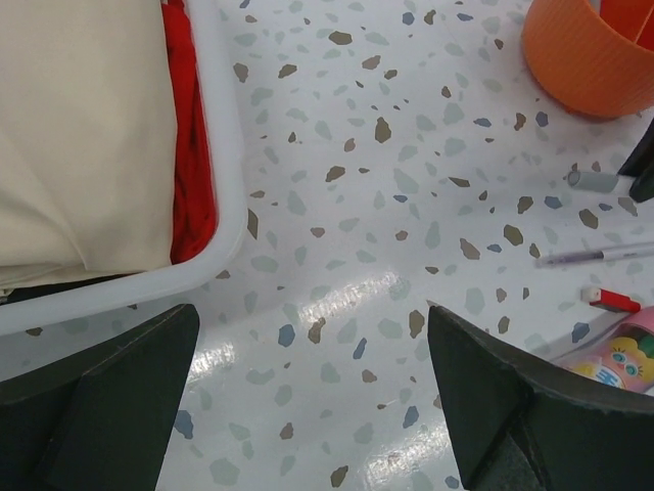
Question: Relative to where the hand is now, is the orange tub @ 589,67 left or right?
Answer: Right.

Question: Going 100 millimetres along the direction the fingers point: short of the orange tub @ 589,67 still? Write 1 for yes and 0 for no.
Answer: 1

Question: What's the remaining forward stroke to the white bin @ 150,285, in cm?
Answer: 3.2 centimetres.

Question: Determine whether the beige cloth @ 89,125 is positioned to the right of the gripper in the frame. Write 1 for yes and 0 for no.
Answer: 0

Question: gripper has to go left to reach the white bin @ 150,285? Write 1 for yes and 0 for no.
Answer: 1

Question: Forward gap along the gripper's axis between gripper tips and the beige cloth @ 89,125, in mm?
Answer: 82 millimetres.

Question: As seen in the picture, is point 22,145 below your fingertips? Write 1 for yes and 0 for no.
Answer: 0.

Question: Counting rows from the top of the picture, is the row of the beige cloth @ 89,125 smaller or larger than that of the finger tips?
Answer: Smaller.

